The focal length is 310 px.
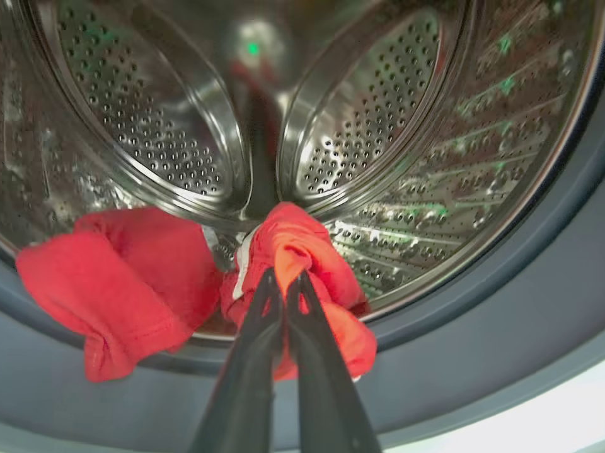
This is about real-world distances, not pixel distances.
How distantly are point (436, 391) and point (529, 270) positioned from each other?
0.267 ft

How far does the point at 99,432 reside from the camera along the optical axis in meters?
0.15

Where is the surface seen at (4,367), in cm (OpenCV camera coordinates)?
(-13.5, 6.4, 13.2)

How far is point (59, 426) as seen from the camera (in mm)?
138

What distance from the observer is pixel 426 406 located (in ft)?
0.56

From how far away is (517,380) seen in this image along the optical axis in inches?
5.78

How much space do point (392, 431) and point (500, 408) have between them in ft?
0.19

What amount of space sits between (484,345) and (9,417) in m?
0.23

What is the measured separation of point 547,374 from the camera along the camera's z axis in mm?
137

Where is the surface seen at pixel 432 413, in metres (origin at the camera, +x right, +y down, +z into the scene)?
(0.070, 0.101, 0.169)

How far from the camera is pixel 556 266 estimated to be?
0.15 meters

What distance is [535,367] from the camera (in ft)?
0.46

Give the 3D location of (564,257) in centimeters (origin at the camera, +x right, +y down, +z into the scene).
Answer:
(12.1, 1.4, 14.3)

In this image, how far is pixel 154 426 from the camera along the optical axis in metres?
0.17

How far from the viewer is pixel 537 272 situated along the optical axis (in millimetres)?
154
